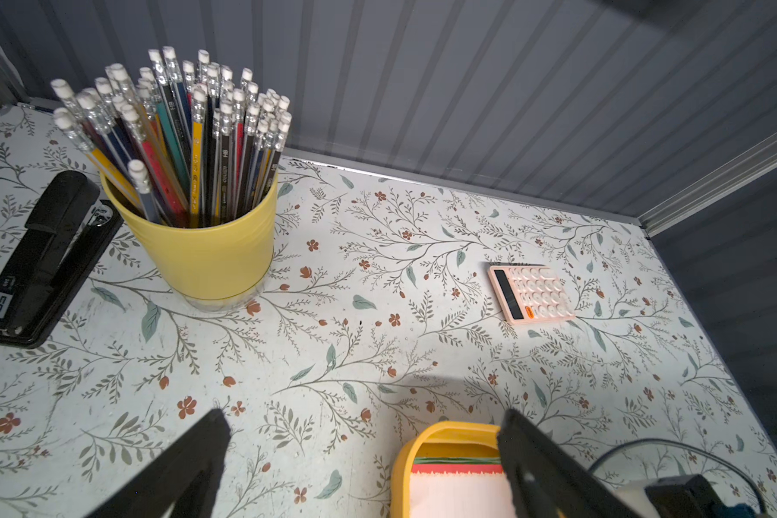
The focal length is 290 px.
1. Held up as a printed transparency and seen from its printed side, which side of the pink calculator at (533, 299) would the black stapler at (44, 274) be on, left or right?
left
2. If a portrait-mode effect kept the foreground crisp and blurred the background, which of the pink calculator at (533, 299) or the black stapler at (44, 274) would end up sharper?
the black stapler
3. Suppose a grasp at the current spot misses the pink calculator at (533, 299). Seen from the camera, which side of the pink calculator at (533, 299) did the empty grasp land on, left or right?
left
